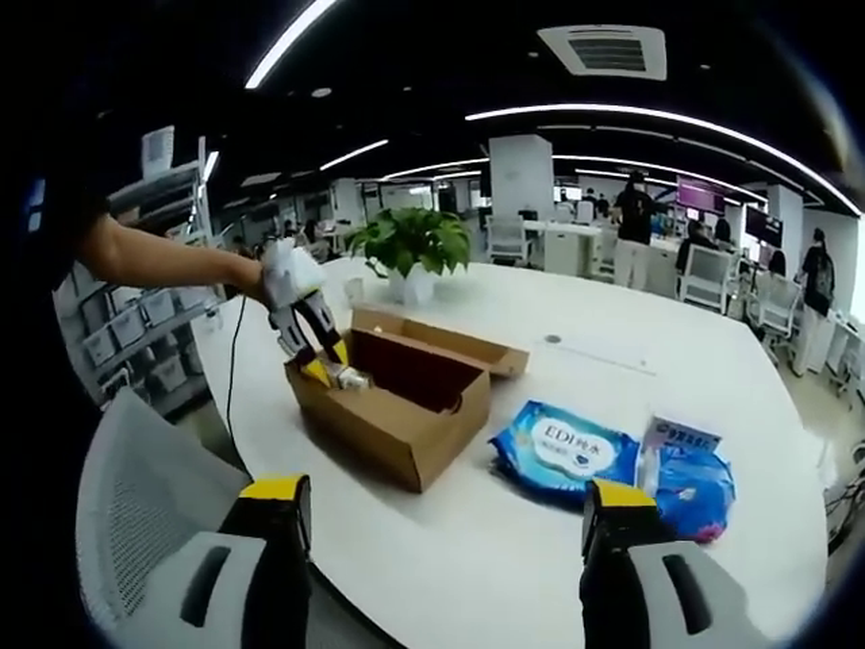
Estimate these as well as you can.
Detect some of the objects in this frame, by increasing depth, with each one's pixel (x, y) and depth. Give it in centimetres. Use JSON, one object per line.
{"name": "blue wet wipes package", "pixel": [549, 450], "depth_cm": 30.5}
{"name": "brown cardboard box", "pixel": [429, 396], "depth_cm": 44.6}
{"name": "green potted plant", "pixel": [410, 248], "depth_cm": 74.5}
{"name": "white office chair", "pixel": [603, 261], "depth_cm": 269.8}
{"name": "white office chair", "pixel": [507, 237], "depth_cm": 321.0}
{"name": "white office chair", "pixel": [585, 208], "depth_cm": 448.9}

